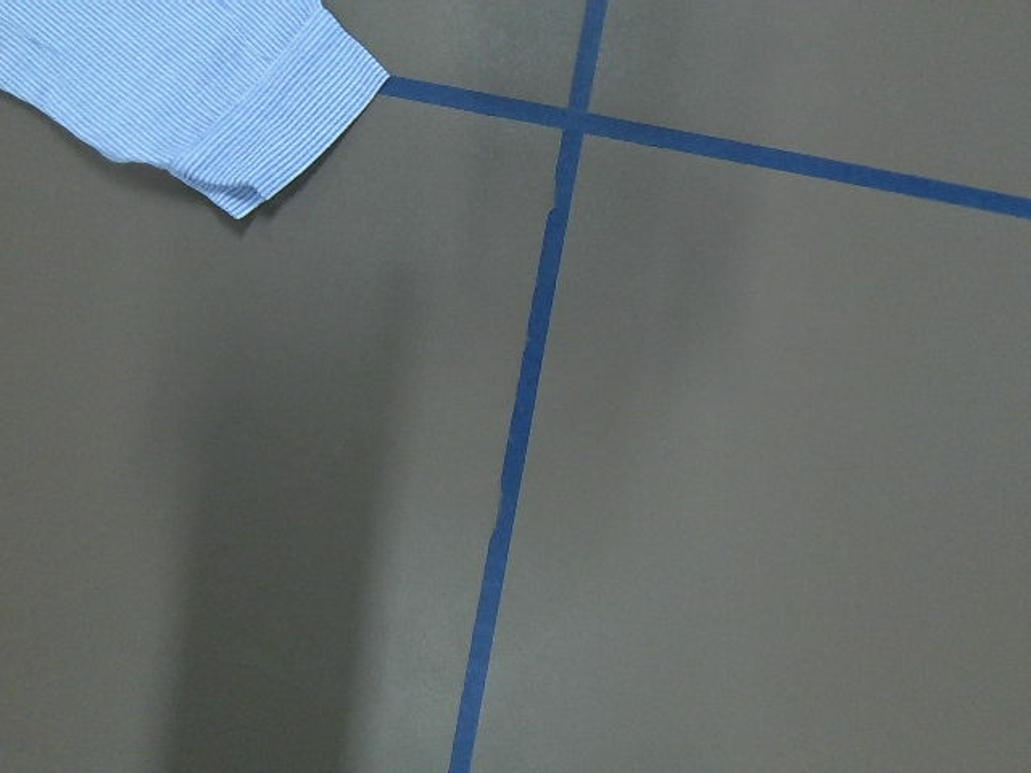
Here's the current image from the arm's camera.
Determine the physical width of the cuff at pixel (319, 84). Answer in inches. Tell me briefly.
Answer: The real width of the cuff at pixel (319, 84) is roughly 1.7 in.
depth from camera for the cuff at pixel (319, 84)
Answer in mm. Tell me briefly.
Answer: The estimated depth of the cuff at pixel (319, 84) from the camera is 354 mm.
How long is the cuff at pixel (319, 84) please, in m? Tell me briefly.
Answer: The maximum extent of the cuff at pixel (319, 84) is roughly 0.102 m.
